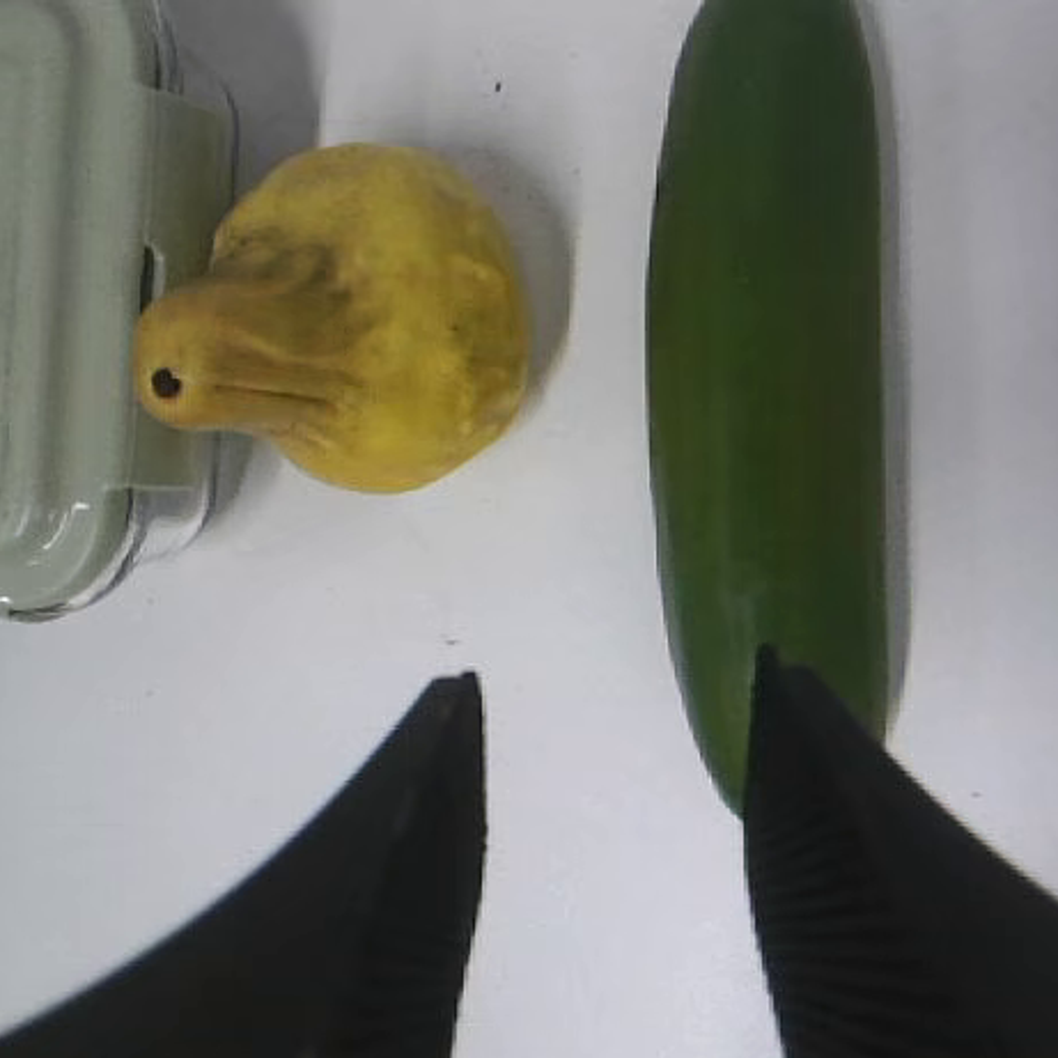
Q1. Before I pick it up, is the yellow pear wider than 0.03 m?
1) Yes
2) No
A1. 1) Yes

